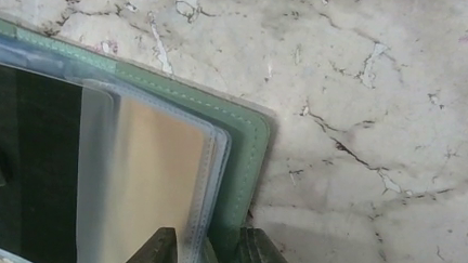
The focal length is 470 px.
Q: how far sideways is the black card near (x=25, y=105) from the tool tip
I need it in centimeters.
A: 6.6 to the left
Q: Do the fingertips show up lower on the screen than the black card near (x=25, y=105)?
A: yes
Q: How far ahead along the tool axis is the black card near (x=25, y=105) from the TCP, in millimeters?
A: 47
